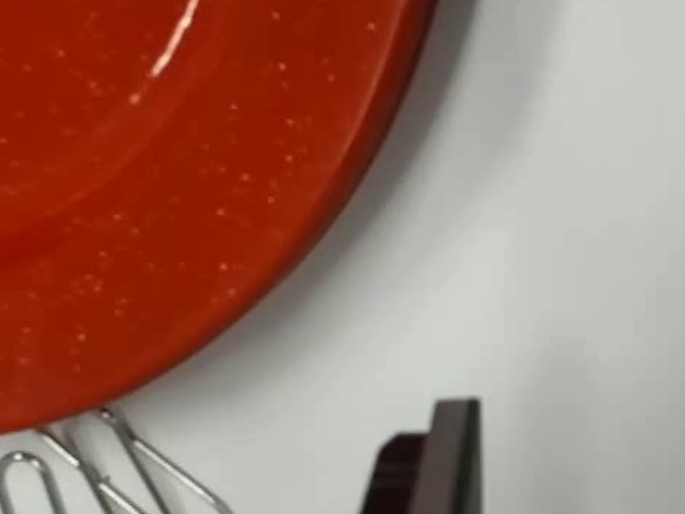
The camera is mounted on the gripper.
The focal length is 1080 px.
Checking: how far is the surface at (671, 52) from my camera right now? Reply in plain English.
Its depth is about 21.7 cm.
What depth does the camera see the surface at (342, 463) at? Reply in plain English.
26.1 cm.
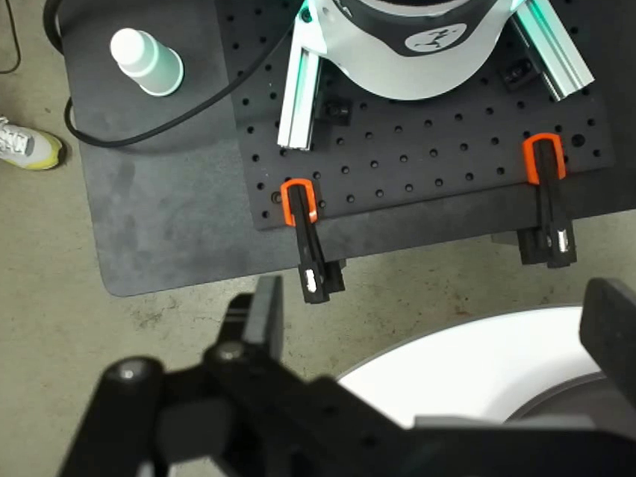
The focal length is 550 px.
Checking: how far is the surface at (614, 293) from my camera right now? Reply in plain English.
Its depth is about 14.5 cm.
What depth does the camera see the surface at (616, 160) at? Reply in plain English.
45.9 cm.
